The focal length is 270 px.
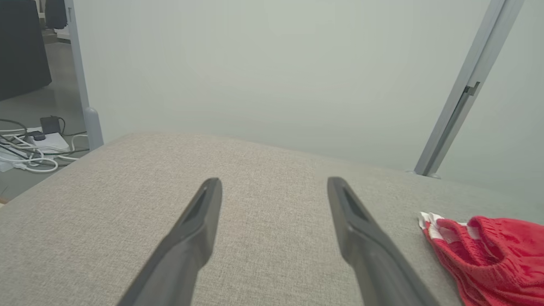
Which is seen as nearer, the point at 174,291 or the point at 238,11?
the point at 174,291

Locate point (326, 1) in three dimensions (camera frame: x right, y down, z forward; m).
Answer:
(0.122, -0.337, 0.601)

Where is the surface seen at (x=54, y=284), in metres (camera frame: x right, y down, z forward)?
(-0.164, 0.099, 0.194)

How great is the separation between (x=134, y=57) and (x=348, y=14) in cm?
55.5

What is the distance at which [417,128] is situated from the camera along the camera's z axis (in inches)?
27.06

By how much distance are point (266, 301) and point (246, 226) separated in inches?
3.20

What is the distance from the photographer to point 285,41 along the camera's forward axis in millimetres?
651

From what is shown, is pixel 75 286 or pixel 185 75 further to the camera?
pixel 185 75

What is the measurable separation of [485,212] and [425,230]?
0.145m

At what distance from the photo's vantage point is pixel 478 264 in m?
0.214

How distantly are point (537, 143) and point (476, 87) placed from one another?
24.0 centimetres

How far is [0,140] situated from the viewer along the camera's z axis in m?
1.006

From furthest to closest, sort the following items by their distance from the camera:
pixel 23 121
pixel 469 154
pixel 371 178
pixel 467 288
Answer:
pixel 23 121 → pixel 469 154 → pixel 371 178 → pixel 467 288

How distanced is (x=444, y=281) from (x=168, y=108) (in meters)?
0.751

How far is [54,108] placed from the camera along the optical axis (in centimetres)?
141.7

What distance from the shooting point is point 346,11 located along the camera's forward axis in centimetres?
60.4

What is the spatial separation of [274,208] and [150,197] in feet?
0.447

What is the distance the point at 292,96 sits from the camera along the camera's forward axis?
27.70 inches

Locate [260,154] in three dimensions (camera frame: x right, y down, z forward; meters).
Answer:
(-0.018, 0.002, 0.428)

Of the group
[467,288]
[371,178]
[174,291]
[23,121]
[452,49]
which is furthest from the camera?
[23,121]

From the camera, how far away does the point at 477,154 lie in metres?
0.700

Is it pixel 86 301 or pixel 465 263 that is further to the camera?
pixel 465 263

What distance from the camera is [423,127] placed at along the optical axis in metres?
0.684
